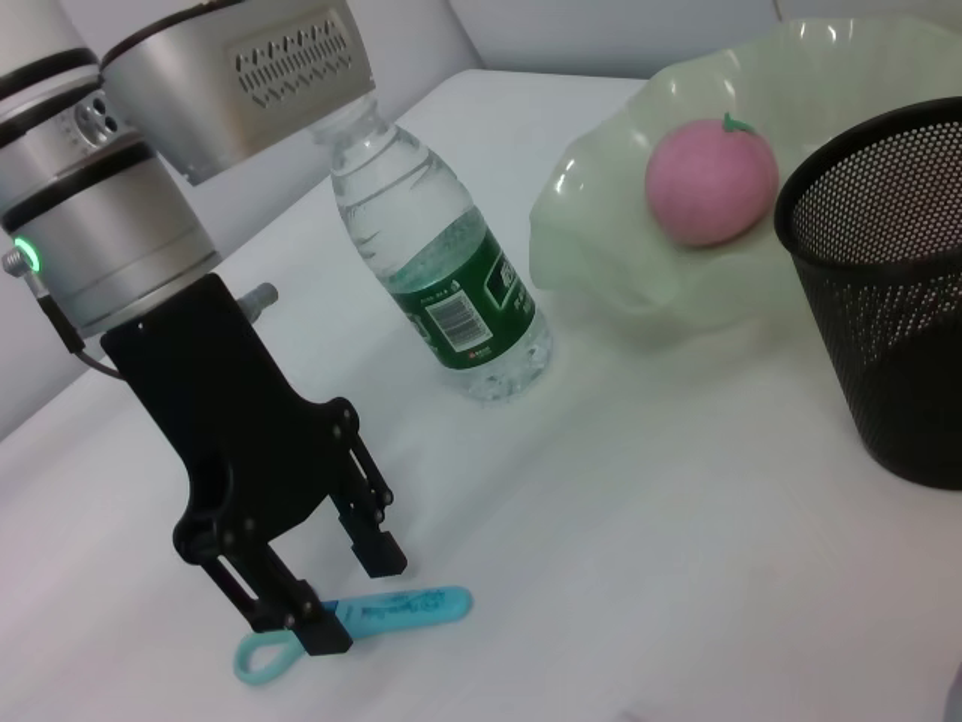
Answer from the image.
Would moving the gripper rightward in the image take it from the peach at (713, 182) toward the bottle at (444, 266)? Answer: no
Ignoring the half of the frame that the peach at (713, 182) is missing from, which half remains to look at, right or left? Answer: right
